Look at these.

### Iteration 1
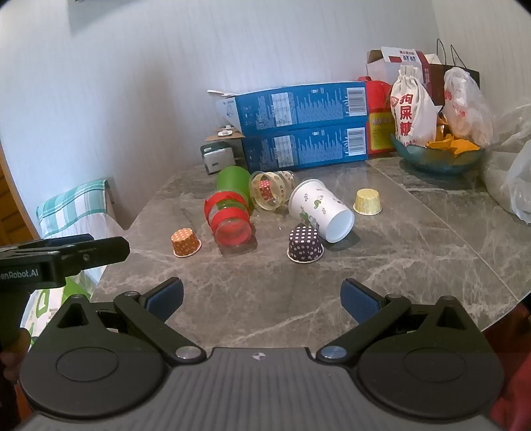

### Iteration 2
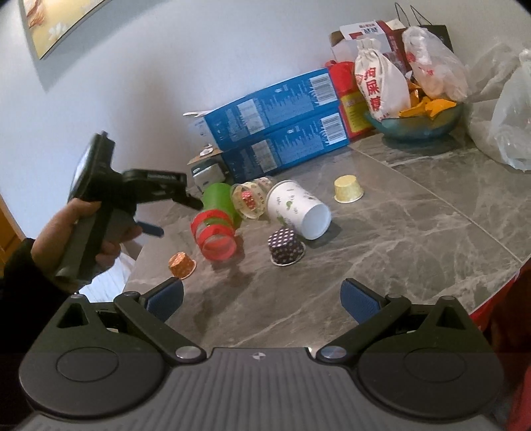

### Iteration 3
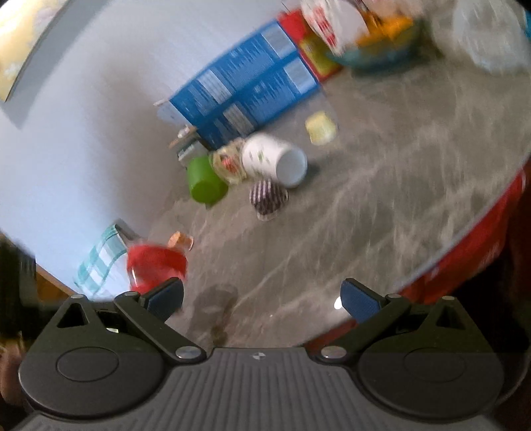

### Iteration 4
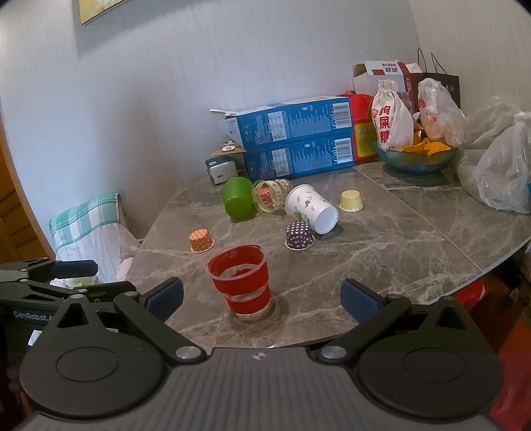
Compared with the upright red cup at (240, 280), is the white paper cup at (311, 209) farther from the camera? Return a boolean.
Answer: true
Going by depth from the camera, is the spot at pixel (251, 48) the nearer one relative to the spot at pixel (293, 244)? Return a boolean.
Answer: false
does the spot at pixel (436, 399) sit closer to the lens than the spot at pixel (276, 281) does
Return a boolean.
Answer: true
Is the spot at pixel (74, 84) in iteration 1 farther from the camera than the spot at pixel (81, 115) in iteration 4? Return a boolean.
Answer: false
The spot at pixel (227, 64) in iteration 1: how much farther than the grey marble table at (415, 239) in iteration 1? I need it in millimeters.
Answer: about 366 millimetres
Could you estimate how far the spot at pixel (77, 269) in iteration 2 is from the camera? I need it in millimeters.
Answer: about 186 millimetres
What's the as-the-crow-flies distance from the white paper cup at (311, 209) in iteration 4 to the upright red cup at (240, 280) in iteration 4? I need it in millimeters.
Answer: about 194 millimetres
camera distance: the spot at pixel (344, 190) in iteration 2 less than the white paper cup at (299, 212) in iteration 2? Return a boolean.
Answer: false
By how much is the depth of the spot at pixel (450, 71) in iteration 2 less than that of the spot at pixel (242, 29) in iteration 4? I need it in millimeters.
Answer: 386 millimetres
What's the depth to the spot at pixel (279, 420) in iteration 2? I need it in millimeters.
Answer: about 35 millimetres
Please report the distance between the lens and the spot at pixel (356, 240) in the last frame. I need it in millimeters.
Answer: about 380 millimetres
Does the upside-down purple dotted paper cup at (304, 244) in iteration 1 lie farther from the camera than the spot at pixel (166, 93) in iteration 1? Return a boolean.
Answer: false
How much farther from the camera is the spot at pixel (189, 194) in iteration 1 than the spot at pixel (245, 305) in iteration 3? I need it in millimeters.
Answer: 348 millimetres
